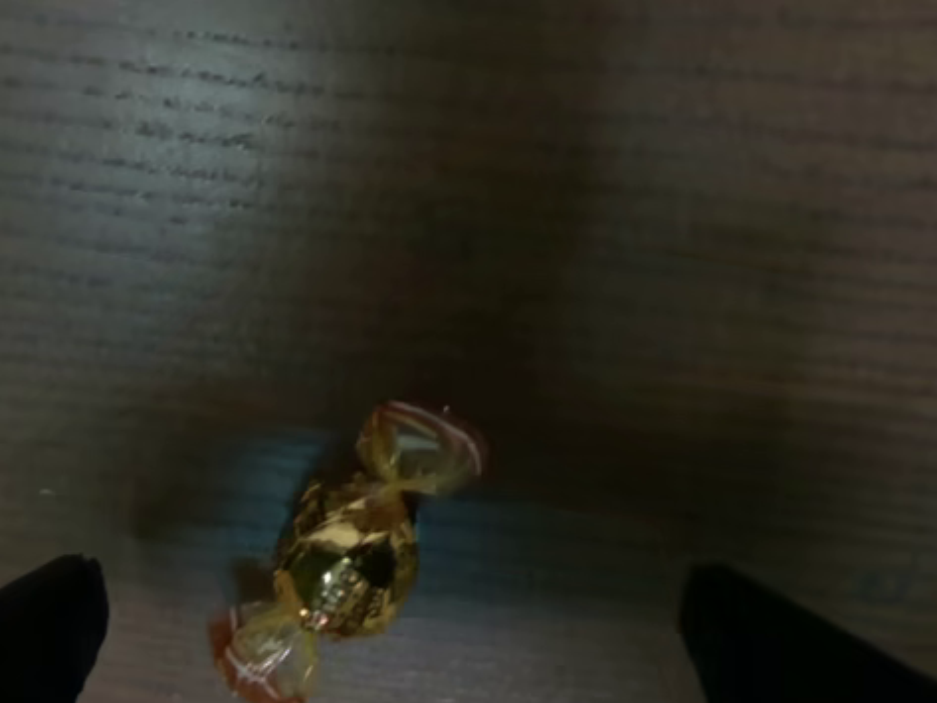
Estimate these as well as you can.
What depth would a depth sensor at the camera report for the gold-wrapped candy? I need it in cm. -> 9.4 cm
